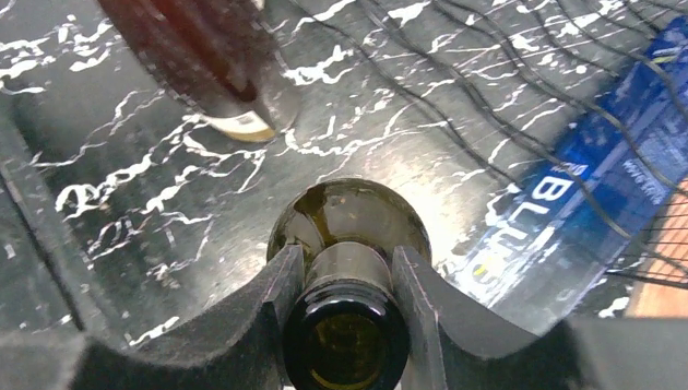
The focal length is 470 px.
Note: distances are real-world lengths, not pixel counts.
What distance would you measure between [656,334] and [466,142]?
0.373 m

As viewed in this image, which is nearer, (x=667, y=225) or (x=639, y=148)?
(x=639, y=148)

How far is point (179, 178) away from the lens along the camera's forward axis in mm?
407

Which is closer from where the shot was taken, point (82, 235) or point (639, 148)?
point (639, 148)

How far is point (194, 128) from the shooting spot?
409 millimetres

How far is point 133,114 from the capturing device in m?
0.412

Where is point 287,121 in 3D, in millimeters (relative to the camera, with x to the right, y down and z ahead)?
(-46, -59, 387)

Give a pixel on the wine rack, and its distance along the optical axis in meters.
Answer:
(502, 46), 0.398 meters

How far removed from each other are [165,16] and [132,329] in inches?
11.77

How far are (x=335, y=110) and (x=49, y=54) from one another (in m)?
0.259

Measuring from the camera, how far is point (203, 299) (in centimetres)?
40.0

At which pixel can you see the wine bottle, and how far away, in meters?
(346, 342), 0.112 meters

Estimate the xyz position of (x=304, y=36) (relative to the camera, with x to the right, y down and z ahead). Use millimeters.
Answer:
(-34, -137, 409)

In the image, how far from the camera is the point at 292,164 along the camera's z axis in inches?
15.85

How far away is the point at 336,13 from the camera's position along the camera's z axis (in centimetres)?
40.8

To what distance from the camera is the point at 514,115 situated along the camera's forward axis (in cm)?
39.5

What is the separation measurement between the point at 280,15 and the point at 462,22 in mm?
156

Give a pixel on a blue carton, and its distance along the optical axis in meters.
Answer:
(616, 168), 0.308 meters

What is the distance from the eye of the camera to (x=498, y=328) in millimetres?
79

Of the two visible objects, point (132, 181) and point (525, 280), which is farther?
point (132, 181)
